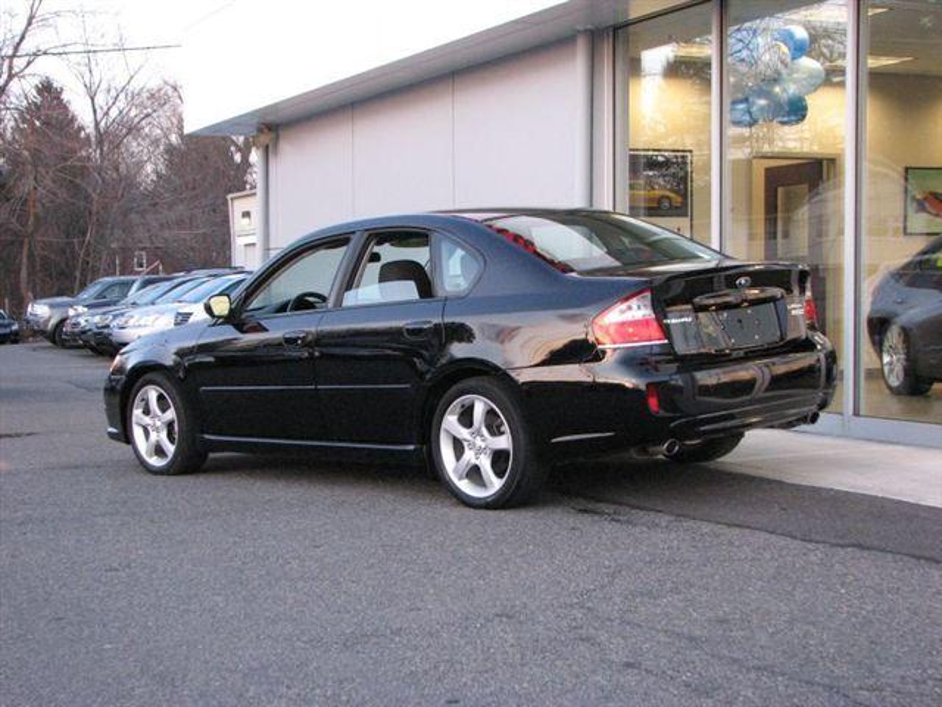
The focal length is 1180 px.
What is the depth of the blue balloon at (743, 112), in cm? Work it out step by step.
Edge pixels: (743, 97), (743, 128)
Physical span ≈ 27.1 cm
Apparent span = 128 − 97 = 31 px
Depth = focal length × physical span / apparent span = 1180 × 27.1 / 31 = 1031.5 cm
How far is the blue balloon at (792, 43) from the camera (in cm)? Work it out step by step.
Edge pixels: (784, 26), (805, 55)
Physical span ≈ 30.8 cm
Apparent span = √((805 − 784)² + (55 − 26)²) = 36 px
Depth = focal length × physical span / apparent span = 1180 × 30.8 / 36 = 1009.6 cm
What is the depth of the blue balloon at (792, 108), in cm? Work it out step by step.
Edge pixels: (792, 93), (792, 125)
Physical span ≈ 27.4 cm
Apparent span = 125 − 93 = 32 px
Depth = focal length × physical span / apparent span = 1180 × 27.4 / 32 = 1010.4 cm
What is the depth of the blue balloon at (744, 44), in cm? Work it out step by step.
Edge pixels: (745, 24), (745, 65)
Physical span ≈ 36.1 cm
Apparent span = 65 − 24 = 41 px
Depth = focal length × physical span / apparent span = 1180 × 36.1 / 41 = 1039.0 cm
